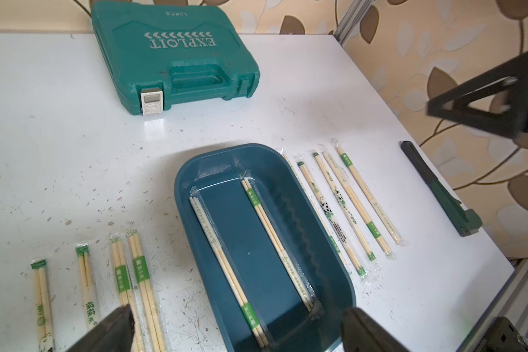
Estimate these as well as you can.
[INFO] planar TCP move to the smooth plastic tray at (306, 339): Right: 8 cm; down: 18 cm
[INFO] the green tool case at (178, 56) distance (gripper tips): 38 cm
[INFO] estimated depth of the smooth plastic tray at (306, 339): 26 cm
